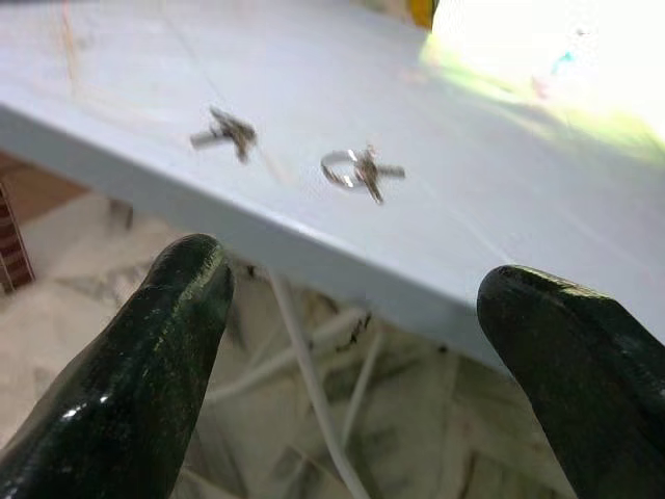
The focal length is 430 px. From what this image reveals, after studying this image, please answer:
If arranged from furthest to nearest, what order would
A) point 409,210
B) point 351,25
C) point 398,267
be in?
point 351,25 → point 409,210 → point 398,267

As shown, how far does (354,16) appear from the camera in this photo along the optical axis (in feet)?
2.574

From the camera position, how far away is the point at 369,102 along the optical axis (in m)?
0.435

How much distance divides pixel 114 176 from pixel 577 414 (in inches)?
11.17

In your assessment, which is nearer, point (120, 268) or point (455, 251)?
point (455, 251)

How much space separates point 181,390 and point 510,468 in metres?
1.001

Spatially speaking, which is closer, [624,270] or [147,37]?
[624,270]

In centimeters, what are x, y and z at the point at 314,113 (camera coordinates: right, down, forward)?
(-1.8, -12.0, 37.9)

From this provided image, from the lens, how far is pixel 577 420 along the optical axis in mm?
70

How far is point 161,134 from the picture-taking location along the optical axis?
0.299m

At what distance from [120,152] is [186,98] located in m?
0.099

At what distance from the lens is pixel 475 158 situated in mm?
387

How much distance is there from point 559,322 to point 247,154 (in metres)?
0.263

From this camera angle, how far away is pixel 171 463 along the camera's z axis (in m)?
0.070

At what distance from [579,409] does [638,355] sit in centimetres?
1.4

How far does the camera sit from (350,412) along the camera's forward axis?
86.1cm

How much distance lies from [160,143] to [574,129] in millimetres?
502

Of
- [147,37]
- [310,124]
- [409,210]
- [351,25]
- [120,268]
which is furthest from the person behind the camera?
[120,268]

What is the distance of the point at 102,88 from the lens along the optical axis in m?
0.332

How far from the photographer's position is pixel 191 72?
391 millimetres

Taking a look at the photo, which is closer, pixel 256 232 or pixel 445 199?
pixel 256 232

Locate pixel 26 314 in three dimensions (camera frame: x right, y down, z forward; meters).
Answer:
(-0.668, 0.147, 0.909)

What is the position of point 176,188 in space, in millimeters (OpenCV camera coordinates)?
(-99, -36, 263)
